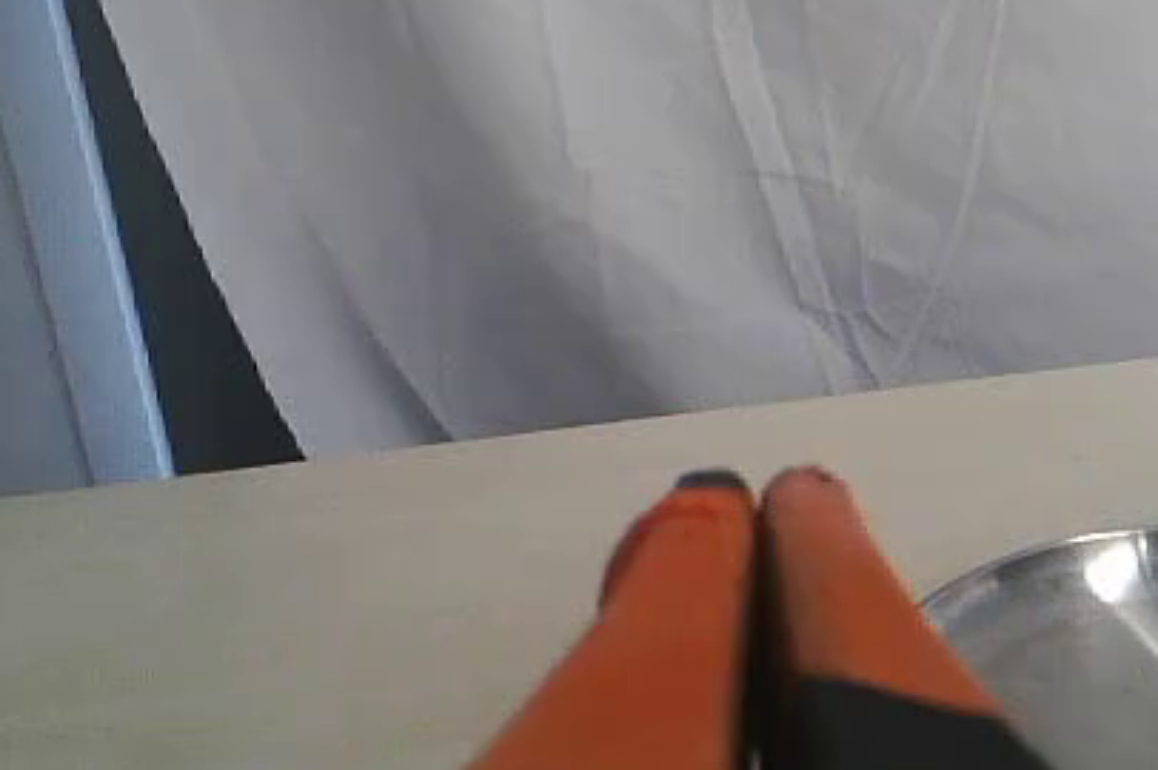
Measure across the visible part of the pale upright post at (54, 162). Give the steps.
True span ≈ 5.6 cm
Opposite edges: (11, 173), (97, 153)
Span in the image = √((97 − 11)² + (173 − 153)²) = 88 px
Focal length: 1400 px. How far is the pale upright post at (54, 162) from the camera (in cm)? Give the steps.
Distance = focal length × true span ÷ span in the image = 1400 × 5.6 ÷ 88 = 89.1 cm
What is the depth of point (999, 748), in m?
0.077
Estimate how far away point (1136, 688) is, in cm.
46.5
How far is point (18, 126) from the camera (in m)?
0.873
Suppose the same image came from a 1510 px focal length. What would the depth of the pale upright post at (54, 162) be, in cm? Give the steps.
Distance = focal length × true span ÷ span in the image = 1510 × 5.6 ÷ 88 = 96.1 cm
